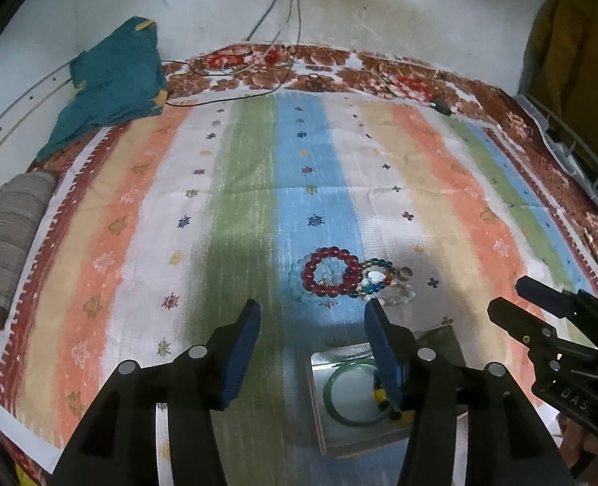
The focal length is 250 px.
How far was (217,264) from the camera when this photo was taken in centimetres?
29.7

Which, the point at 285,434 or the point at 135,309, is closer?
the point at 285,434

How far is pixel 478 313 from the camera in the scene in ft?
0.88

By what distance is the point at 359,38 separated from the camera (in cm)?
70.8

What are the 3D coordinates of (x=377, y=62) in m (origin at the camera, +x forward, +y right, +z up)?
(0.719, 0.278, 0.668)

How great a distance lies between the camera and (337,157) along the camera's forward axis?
0.44m

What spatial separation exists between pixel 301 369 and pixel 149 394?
0.20m

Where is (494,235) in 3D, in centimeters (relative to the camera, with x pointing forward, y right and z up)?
(35.5, 35.3, 1.4)

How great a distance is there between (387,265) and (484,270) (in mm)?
174

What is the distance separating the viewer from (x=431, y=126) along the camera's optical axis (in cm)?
57.0

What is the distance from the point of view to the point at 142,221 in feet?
1.08

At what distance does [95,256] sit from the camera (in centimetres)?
28.8

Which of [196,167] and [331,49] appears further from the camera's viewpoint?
[331,49]

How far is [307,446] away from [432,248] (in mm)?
303

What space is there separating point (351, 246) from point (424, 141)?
383 mm

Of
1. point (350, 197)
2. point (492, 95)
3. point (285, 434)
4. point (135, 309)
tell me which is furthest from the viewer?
point (492, 95)

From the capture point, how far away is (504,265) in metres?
0.32

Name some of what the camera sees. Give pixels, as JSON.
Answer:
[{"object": "red bead bracelet", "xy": [331, 271]}, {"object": "striped grey roll", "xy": [12, 231]}, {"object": "teal cloth", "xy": [111, 84]}, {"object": "wire rack", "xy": [569, 149]}, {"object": "multicoloured bead bracelet", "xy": [375, 279]}, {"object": "green bangle", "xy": [348, 400]}]
